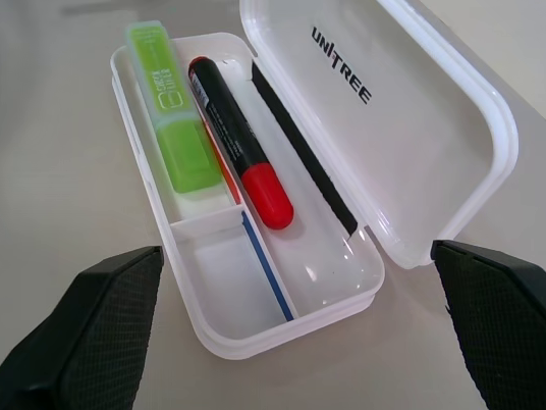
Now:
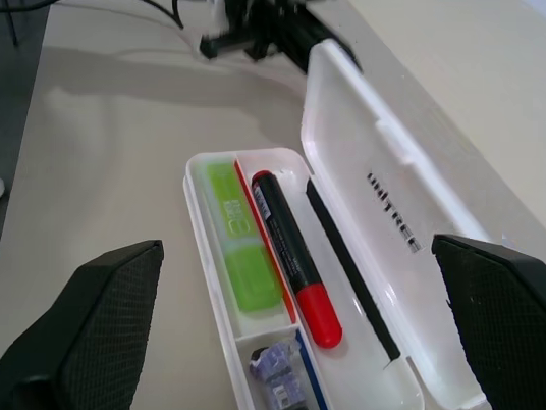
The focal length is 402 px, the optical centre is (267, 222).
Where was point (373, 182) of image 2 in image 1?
[318, 38]
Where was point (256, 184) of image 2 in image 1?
[192, 71]
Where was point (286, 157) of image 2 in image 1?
[228, 44]
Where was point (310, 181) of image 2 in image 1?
[253, 64]
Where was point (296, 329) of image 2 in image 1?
[242, 211]
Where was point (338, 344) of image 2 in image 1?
[290, 224]
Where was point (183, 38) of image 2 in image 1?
out of view
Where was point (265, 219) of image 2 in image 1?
[204, 107]
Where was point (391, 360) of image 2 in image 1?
[350, 235]
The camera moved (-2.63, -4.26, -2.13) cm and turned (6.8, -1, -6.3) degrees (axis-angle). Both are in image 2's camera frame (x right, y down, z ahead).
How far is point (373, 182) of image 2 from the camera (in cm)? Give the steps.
Match in image 1: (318, 38)
Lens distortion: small
Corrected for the turn = (318, 38) rotated by (-6.8, 1, 6.3) degrees = (339, 99)
Shift in y = 99 - 182 = -83 px
Pixels from centre = 99 - 222 = -123 px
Depth = (focal length · move down - pixels from centre · move ahead) / shift = (402 · (-4.26) - (-123) · (-2.13)) / (-83) = (-1712.52 - 261.99) / (-83) = -1974.51 / (-83) = 23.8 cm
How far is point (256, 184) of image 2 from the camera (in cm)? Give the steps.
Match in image 1: (192, 71)
Lens distortion: small
Corrected for the turn = (192, 71) rotated by (-6.8, 1, 6.3) degrees = (216, 117)
Shift in y = 117 - 184 = -67 px
Pixels from centre = 117 - 222 = -105 px
Depth = (focal length · move down - pixels from centre · move ahead) / shift = (402 · (-4.26) - (-105) · (-2.13)) / (-67) = (-1712.52 - 223.65) / (-67) = -1936.17 / (-67) = 28.9 cm
